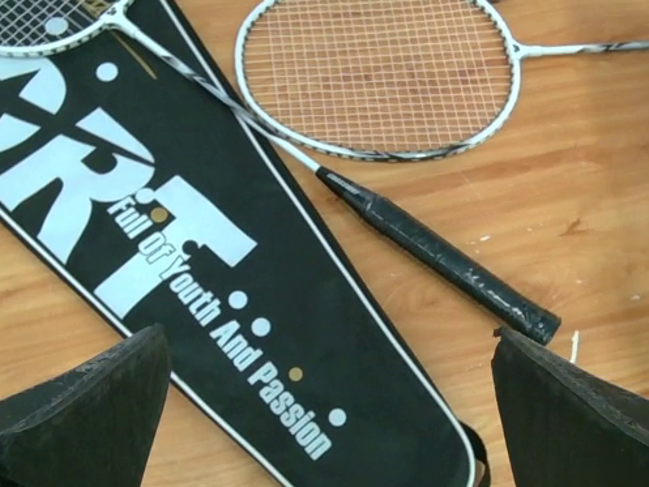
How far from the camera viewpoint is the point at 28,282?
0.399 meters

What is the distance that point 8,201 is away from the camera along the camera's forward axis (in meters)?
0.403

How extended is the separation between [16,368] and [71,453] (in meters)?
0.331

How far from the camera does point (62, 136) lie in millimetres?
428

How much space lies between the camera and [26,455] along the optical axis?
0.263ft

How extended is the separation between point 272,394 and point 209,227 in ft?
0.413

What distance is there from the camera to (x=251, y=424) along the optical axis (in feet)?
1.156

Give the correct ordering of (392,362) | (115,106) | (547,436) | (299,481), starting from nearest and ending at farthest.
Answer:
1. (547,436)
2. (299,481)
3. (392,362)
4. (115,106)

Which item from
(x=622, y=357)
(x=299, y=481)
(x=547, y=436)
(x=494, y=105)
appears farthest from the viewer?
(x=494, y=105)

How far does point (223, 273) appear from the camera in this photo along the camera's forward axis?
1.274ft

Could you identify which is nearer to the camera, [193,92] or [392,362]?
[392,362]

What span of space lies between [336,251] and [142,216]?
139 millimetres

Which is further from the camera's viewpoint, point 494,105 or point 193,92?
point 494,105

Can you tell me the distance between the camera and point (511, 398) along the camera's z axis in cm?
13.5

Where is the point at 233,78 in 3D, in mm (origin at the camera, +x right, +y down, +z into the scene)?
(-75, -135, 474)

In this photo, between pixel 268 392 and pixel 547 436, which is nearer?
pixel 547 436

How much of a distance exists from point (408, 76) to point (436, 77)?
0.082 feet

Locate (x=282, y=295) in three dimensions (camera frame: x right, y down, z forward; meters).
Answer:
(-0.028, 0.036, 0.384)

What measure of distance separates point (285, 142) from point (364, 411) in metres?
0.207

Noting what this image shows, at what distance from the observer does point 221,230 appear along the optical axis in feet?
1.319

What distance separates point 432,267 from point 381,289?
0.133 feet

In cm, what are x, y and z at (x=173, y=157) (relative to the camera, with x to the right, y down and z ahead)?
(-11.2, -6.4, 42.6)

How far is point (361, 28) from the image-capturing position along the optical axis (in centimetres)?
50.3
